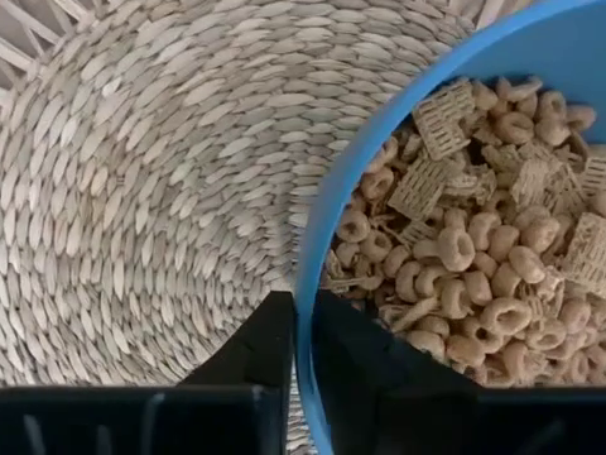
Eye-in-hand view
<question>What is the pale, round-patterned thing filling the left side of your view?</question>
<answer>A woven mat</answer>
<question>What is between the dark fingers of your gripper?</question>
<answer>The rim of the blue bowl</answer>
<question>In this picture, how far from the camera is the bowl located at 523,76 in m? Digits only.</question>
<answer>0.143</answer>
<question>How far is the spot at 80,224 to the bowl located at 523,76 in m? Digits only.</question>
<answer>0.164</answer>
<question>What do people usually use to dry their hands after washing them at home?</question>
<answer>A towel</answer>
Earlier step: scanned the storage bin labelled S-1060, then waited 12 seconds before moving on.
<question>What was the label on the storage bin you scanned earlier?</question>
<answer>The storage bin was labelled S-1060.</answer>
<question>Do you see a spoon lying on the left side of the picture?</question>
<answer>No, there is no spoon there.</answer>
